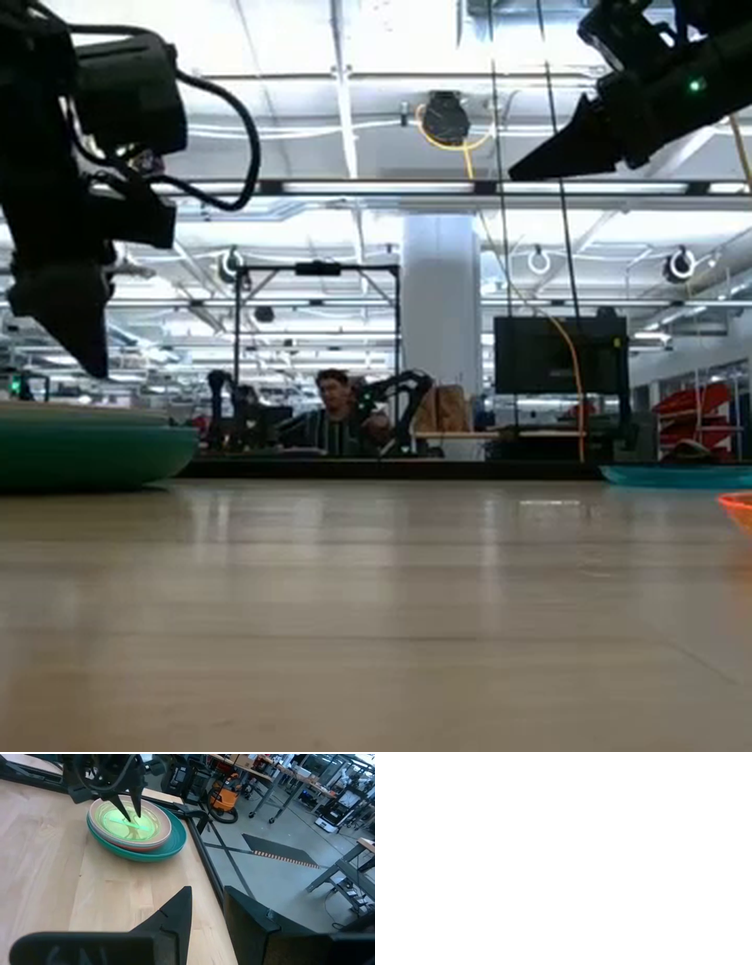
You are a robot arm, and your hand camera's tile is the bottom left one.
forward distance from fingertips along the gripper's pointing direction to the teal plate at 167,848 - 36.7 cm
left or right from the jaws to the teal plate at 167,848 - left
